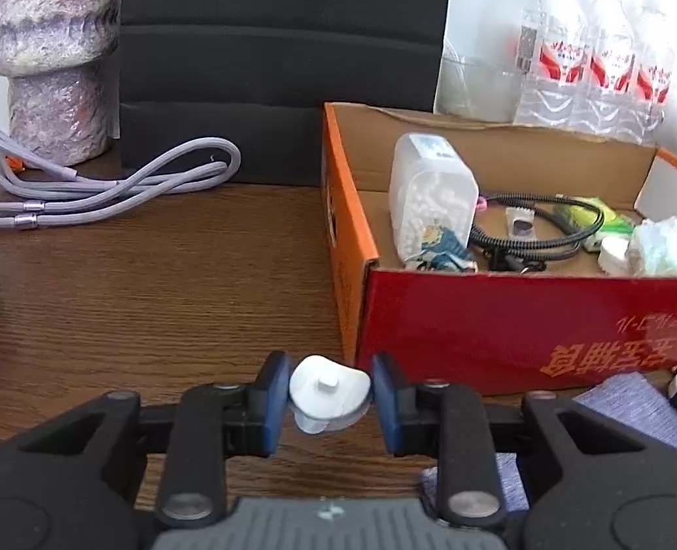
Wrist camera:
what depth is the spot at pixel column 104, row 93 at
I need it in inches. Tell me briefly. The camera is separated from the spot at pixel column 104, row 93 by 15.5 inches.
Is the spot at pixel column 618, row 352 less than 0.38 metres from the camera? Yep
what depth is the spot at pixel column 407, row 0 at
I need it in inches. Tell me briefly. The distance between the lens and the spot at pixel column 407, row 0 is 12.7 inches.
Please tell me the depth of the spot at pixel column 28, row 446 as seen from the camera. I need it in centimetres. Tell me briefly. In camera coordinates, the spot at pixel column 28, row 446 has a depth of 7.0 centimetres.
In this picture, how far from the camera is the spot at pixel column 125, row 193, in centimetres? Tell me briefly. The camera is separated from the spot at pixel column 125, row 193 by 33.4 centimetres.
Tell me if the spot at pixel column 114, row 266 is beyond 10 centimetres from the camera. Yep
